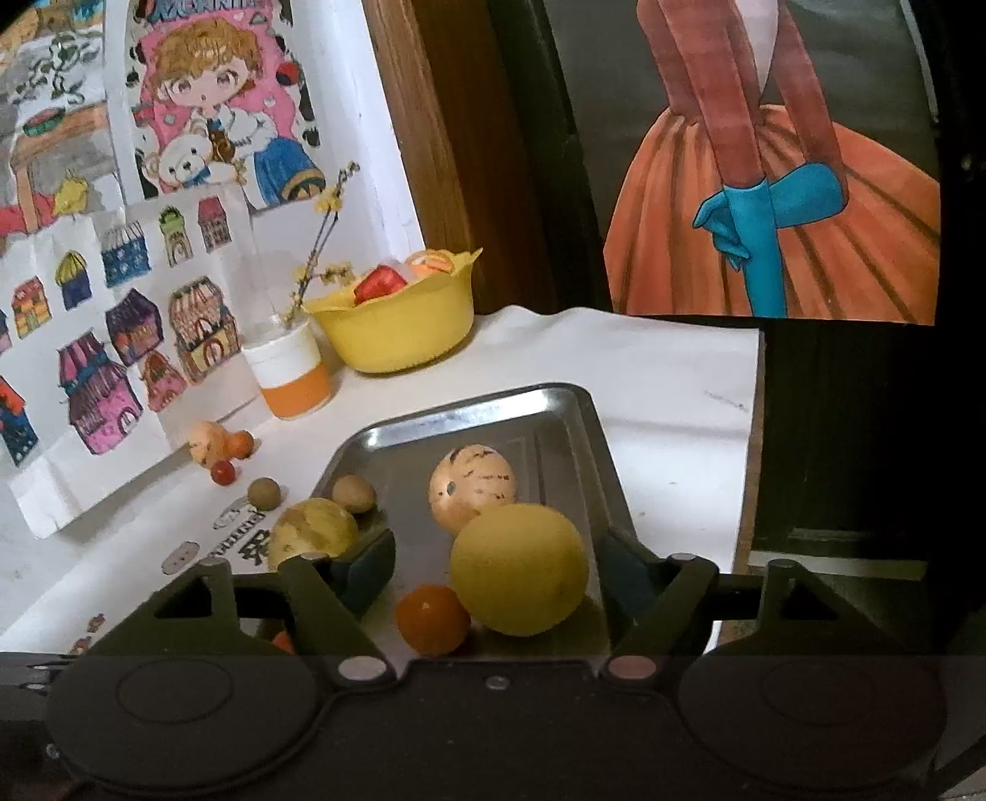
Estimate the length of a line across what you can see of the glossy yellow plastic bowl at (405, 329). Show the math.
Actual size ≈ 16.6 cm
Edge pixels: (329, 339), (472, 301)
Size in pixels = √((472 − 329)² + (339 − 301)²) = 148 px
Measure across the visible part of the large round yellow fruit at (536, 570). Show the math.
Actual size ≈ 5.5 cm
Edge pixels: (450, 570), (588, 570)
Size in pixels = 588 − 450 = 138 px
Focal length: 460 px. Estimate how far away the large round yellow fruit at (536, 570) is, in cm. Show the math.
Depth = focal length × actual size ÷ size in pixels = 460 × 5.5 ÷ 138 = 18.3 cm
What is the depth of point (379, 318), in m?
0.450
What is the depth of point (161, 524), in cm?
34.2
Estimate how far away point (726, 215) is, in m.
0.600
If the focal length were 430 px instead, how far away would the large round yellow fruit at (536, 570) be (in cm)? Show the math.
Depth = focal length × actual size ÷ size in pixels = 430 × 5.5 ÷ 138 = 17.1 cm
